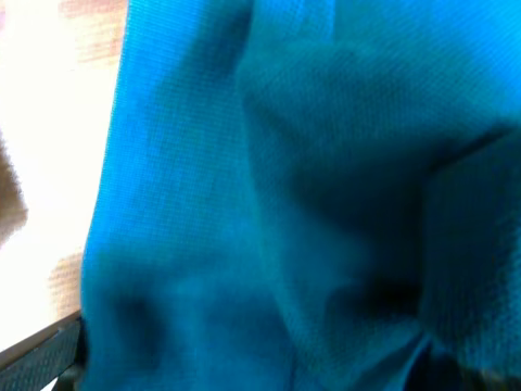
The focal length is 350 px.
How far into the scene is the blue cloth at (364, 211), counting from the camera?
8.7 centimetres.
I'm the arm. In my wrist camera, how far is the blue cloth at (364, 211) above or below where I'm pointing?
Up 3.1 centimetres.
In the left-right direction, how far is the blue cloth at (364, 211) from the fingers?
Right 2.1 centimetres.
